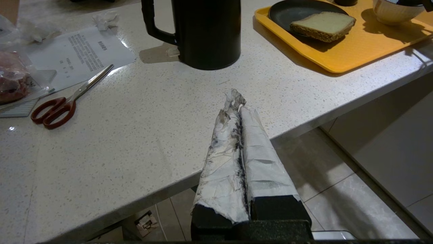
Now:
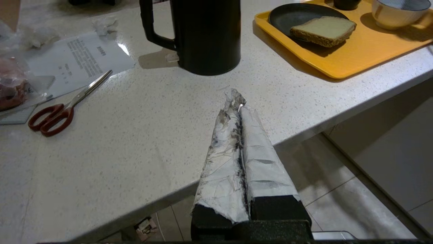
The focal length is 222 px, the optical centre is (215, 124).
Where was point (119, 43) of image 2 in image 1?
[120, 38]
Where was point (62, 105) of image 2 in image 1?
[64, 99]
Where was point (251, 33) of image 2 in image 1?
[251, 28]
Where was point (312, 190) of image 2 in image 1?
[311, 186]
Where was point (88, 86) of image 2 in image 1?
[90, 80]
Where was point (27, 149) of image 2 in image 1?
[30, 141]
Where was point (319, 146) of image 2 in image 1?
[319, 142]
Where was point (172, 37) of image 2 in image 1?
[173, 32]
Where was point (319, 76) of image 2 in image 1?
[319, 70]
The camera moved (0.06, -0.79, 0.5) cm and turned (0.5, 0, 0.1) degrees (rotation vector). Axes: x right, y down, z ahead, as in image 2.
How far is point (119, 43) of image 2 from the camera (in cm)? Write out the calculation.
Match in image 1: (120, 38)
Lens distortion: small
Without the rotation = (120, 38) rotated by (-0.5, 0, -0.1) degrees = (120, 40)
Shift in y = 40 - 43 = -3 px, too small to triangulate
Estimated depth ≈ 52.7 cm
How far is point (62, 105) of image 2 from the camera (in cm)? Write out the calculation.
Match in image 1: (64, 99)
Lens distortion: small
Without the rotation = (64, 99) rotated by (-0.5, 0, -0.1) degrees = (64, 101)
Shift in y = 101 - 105 = -4 px, too small to triangulate
Estimated depth ≈ 39.0 cm
